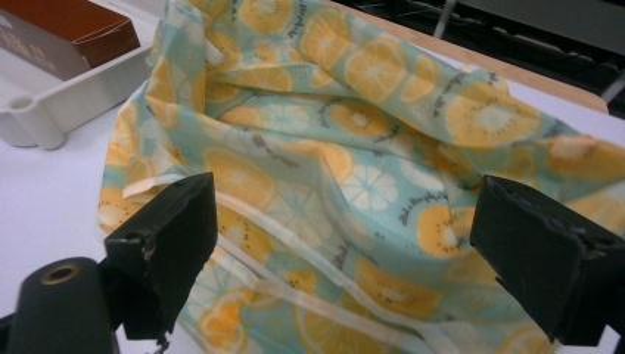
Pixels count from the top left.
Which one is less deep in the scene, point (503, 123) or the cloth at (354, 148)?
point (503, 123)

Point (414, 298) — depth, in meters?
0.142 meters

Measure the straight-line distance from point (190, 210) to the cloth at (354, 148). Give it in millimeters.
186 millimeters

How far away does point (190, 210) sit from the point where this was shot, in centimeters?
8.0 centimeters

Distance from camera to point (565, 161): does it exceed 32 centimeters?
no

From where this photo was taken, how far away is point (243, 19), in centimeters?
26.7 centimeters

